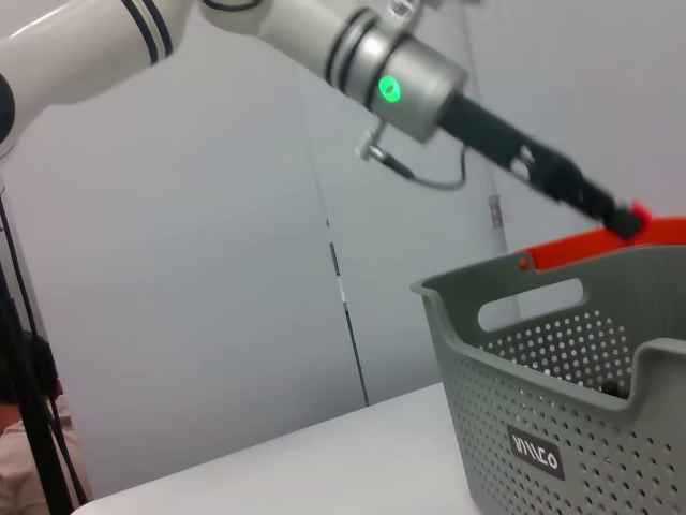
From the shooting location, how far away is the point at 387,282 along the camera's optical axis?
0.956 meters

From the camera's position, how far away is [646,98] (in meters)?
0.640

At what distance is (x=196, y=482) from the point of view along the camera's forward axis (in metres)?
0.767

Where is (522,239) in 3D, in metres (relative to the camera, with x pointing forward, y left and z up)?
(0.888, -0.236, 0.027)

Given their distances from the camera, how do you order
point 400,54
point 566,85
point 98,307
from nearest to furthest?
point 400,54 → point 566,85 → point 98,307

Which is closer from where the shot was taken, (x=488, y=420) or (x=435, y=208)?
(x=488, y=420)

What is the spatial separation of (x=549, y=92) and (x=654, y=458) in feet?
1.819

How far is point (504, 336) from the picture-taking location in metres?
0.596

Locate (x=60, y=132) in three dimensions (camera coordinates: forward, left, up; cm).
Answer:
(88.2, 38.9, 17.1)

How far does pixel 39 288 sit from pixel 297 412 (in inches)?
15.81

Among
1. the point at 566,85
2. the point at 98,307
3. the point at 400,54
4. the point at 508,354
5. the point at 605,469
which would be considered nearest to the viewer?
the point at 605,469

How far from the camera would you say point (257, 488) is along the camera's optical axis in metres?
0.707

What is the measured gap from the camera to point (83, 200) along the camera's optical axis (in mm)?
894

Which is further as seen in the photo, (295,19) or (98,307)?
(98,307)

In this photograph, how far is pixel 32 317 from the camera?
1174 millimetres

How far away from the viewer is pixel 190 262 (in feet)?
3.016

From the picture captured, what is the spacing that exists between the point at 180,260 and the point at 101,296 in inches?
4.69

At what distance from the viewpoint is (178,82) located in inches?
35.17

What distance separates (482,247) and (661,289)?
0.375m

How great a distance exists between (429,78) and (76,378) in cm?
70.0

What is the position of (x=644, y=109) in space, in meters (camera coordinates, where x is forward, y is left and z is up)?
(0.644, -0.290, 0.147)

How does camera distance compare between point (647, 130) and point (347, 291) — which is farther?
point (347, 291)

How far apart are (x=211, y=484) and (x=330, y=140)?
0.481m
